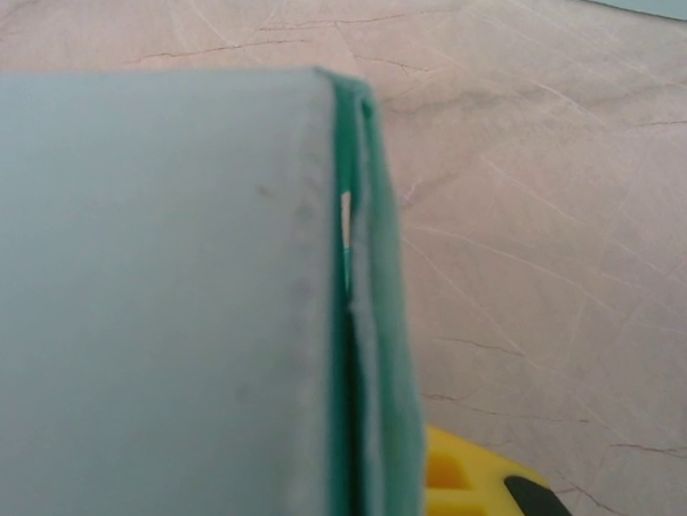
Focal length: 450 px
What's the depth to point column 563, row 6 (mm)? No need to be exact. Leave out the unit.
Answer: 158
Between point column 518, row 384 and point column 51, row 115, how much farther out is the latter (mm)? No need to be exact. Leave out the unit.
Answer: 42
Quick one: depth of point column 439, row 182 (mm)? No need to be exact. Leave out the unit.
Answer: 145
